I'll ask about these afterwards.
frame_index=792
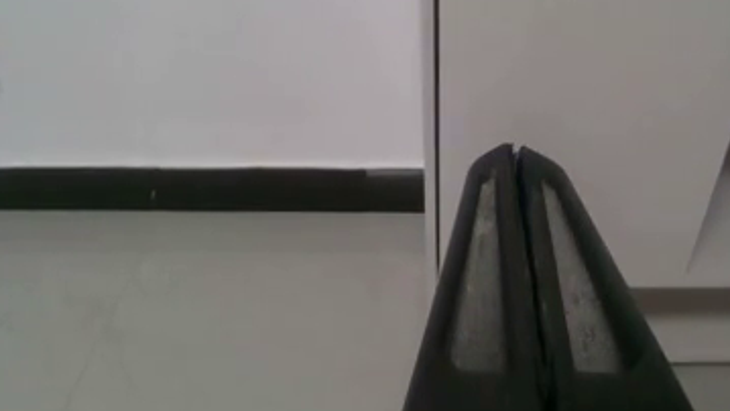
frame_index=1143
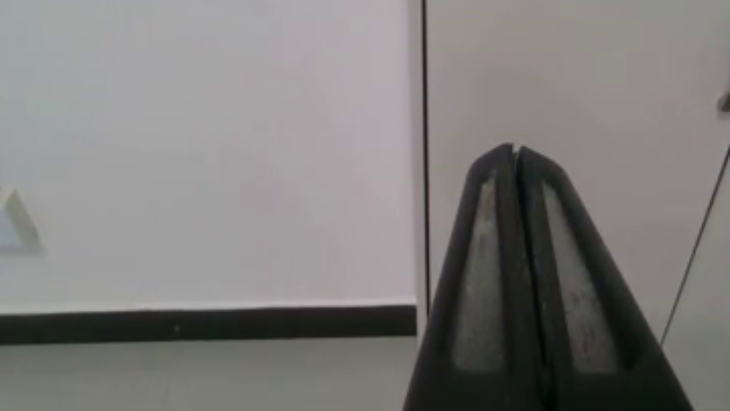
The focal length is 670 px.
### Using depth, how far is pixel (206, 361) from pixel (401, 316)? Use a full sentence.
A string stretched from pixel (206, 361) to pixel (401, 316) would measure 12.3 inches.

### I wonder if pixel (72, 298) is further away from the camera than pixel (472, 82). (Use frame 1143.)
Yes.

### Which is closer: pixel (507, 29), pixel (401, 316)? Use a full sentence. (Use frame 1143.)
The nearer to the camera, of pixel (507, 29) and pixel (401, 316), is pixel (507, 29).

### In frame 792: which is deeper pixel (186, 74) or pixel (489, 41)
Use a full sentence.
Ranking pixel (186, 74) and pixel (489, 41) by depth, the farther comes out as pixel (186, 74).

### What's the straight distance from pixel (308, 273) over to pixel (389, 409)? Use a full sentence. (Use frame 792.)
A string stretched from pixel (308, 273) to pixel (389, 409) would measure 8.8 inches.

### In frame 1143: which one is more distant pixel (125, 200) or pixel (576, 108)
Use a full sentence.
Between pixel (125, 200) and pixel (576, 108), the object deeper in the scene is pixel (125, 200).

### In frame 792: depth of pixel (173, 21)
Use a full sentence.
Pixel (173, 21) lies at roughly 31.8 inches from the camera.

